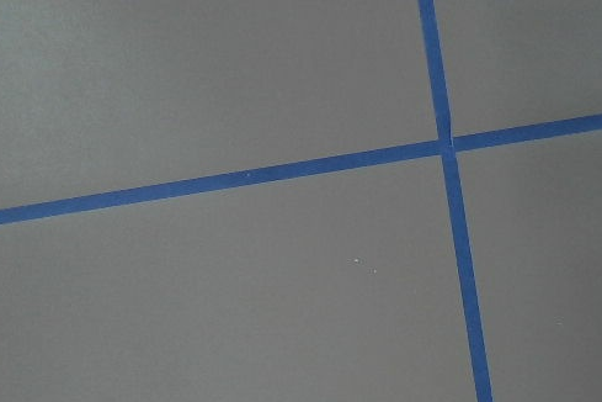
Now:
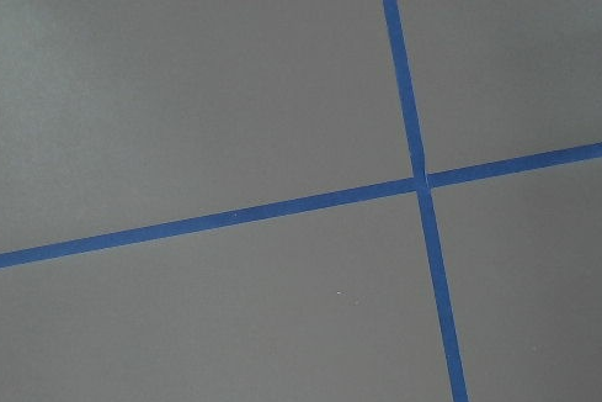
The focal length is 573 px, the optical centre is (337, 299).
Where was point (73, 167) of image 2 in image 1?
[76, 119]
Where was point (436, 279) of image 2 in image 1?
[459, 248]
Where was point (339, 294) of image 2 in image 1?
[356, 261]
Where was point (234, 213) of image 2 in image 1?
[247, 174]
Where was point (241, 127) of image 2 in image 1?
[257, 82]
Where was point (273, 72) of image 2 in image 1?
[292, 23]
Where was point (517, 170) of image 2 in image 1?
[548, 136]
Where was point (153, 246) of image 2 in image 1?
[160, 205]
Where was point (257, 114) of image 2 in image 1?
[274, 68]
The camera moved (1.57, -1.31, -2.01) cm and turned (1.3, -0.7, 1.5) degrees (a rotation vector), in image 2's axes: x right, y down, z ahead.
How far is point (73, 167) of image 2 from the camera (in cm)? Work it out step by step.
In image 1: (76, 119)
Lens distortion: small
Corrected for the turn = (76, 119) rotated by (-1.3, 0.7, -1.5) degrees = (82, 141)
Disparity in y = 141 - 167 = -26 px
Pixels from centre = 141 - 299 = -158 px
Depth = (focal length · move down - pixels from centre · move ahead) / disparity = (573 · (-1.31) - (-158) · (-2.01)) / (-26) = (-750.63 - 317.58) / (-26) = -1068.21 / (-26) = 41.1 cm
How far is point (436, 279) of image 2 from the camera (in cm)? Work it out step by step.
In image 1: (459, 248)
Lens distortion: small
Corrected for the turn = (459, 248) rotated by (-1.3, 0.7, -1.5) degrees = (465, 258)
Disparity in x = 465 - 436 = 29 px
Pixels from centre = 465 - 337 = 128 px
Depth = (focal length · move right - pixels from centre · move ahead) / disparity = (573 · 1.57 - 128 · (-2.01)) / 29 = (899.61 - (-257.28)) / 29 = 1156.89 / 29 = 39.9 cm
